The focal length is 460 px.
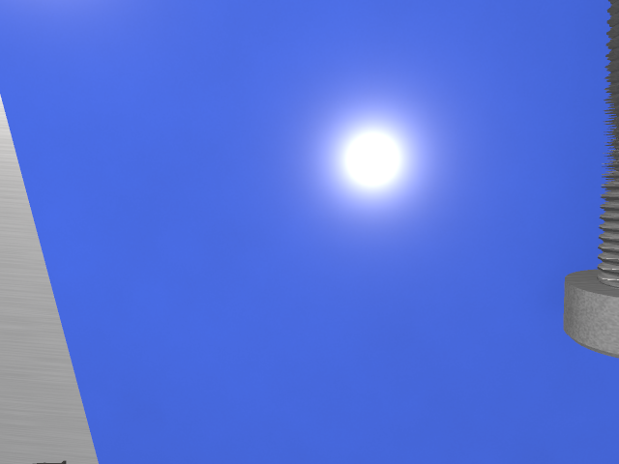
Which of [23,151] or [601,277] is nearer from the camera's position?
[601,277]

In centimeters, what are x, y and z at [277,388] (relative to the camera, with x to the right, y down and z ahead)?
(-1.3, 6.1, 18.0)

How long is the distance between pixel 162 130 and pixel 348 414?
12.9 cm

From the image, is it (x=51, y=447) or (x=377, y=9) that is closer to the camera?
(x=377, y=9)

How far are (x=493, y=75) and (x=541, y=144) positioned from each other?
2.9 centimetres

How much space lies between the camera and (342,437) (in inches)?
7.16

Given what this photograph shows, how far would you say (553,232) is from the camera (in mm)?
166

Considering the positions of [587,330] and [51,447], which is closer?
[587,330]

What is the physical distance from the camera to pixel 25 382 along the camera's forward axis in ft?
0.61

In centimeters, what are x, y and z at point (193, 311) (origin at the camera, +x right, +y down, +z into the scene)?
(-4.4, 3.1, 17.7)

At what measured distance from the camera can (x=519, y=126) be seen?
0.16m

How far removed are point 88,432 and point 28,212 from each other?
0.09 meters

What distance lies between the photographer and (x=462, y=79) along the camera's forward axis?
0.522 ft

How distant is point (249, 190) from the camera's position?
6.63 inches

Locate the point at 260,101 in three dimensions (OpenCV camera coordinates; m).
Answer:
(-0.017, -0.046, 0.163)

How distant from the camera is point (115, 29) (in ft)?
0.53

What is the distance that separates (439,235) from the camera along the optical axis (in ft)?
0.55

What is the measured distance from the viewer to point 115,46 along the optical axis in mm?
163

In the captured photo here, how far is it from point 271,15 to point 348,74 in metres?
0.03

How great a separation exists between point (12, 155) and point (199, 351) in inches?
3.98

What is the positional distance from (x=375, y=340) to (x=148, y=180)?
0.10m
